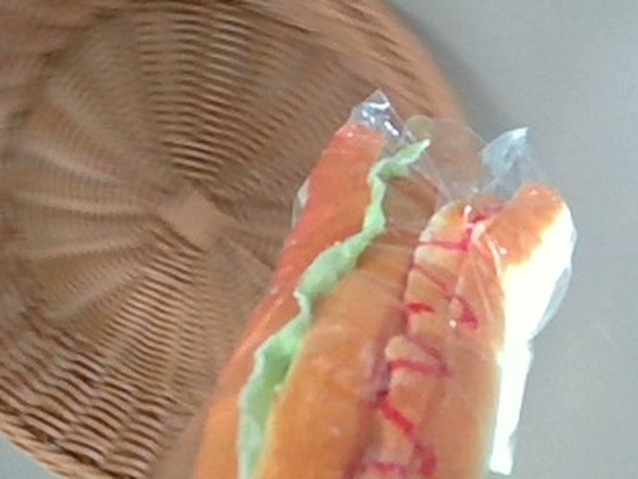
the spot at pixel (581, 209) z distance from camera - 14.7 in
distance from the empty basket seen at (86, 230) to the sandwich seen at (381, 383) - 13.9 in
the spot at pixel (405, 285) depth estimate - 5.0 in
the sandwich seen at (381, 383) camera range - 4.4 in
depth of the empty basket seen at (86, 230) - 17.2 in
